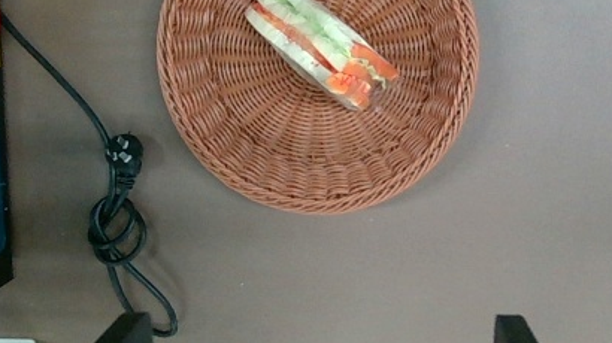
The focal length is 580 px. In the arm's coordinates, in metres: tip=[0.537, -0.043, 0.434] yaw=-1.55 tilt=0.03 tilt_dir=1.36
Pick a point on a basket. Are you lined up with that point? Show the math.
Basket: at (258, 126)
Where the gripper would land: (370, 123)
Offset right in the image ≈ -0.111 m
Offset up in the image ≈ -0.002 m
Image right, in the arm's axes = (cos(yaw), sin(yaw)) = (cos(-1.55), sin(-1.55)) = (0.021, -1.000)
Image up, in the arm's axes = (-sin(yaw), cos(yaw)) = (1.000, 0.021)
Move = offset right × image right + offset up × image up = -0.111 × (0.021, -1.000) + (-0.002) × (1.000, 0.021) = (-0.004, 0.111) m
Target = tip + move = (0.537, -0.043) + (-0.004, 0.111) = (0.533, 0.068) m
Length of the move = √((-0.004)² + 0.111²) = 0.111 m
Lined up (within 0.02 m)? 0.111 ≥ 0.02, so no
